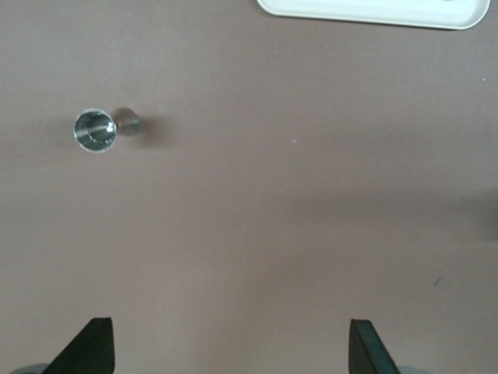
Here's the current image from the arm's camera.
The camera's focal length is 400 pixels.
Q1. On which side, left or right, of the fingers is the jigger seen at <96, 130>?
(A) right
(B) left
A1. B

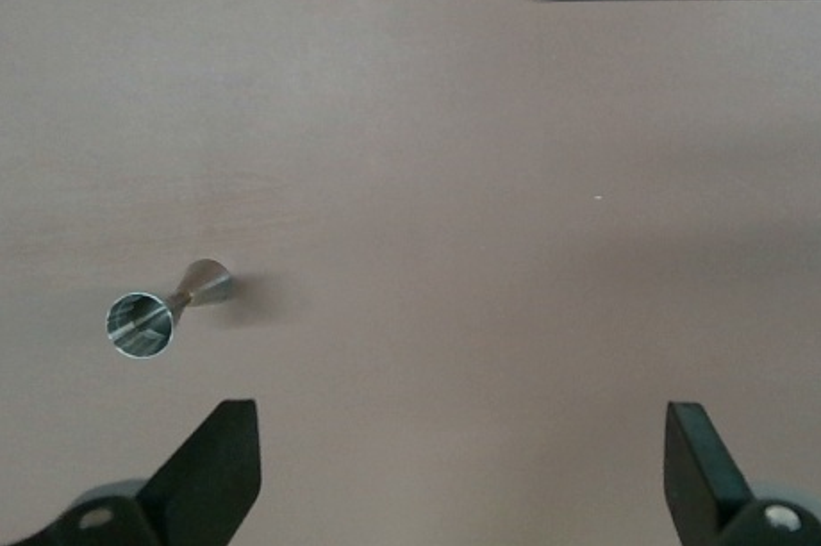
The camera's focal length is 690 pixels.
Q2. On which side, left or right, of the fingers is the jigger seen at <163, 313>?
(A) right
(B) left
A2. B

